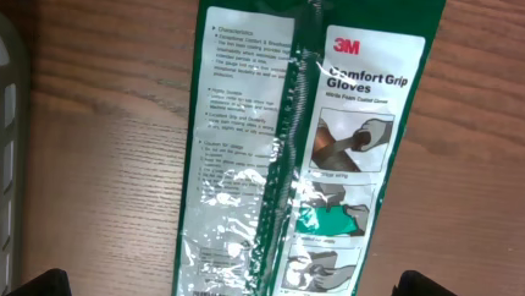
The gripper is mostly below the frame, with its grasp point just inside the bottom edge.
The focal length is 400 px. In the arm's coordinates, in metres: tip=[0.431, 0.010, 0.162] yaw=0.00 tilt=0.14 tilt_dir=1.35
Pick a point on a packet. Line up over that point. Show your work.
Packet: at (321, 6)
Where the gripper would land: (218, 125)
Gap right in the image ≈ 0.059 m
Gap up in the image ≈ 0.070 m
Image right, in the arm's axes = (cos(yaw), sin(yaw)) = (cos(0.00), sin(0.00)) = (1.000, 0.000)
Image up, in the arm's axes = (-sin(yaw), cos(yaw)) = (0.000, 1.000)
Move = gap right * image right + gap up * image up = 0.059 * (1.000, 0.000) + 0.070 * (0.000, 1.000) = (0.059, 0.070) m
New position = tip + move = (0.431, 0.010) + (0.059, 0.070) = (0.490, 0.080) m
Distance to move = sqrt(0.059^2 + 0.070^2) = 0.092 m
Lined up to begin with (within 0.02 m)? 0.092 >= 0.02, so no
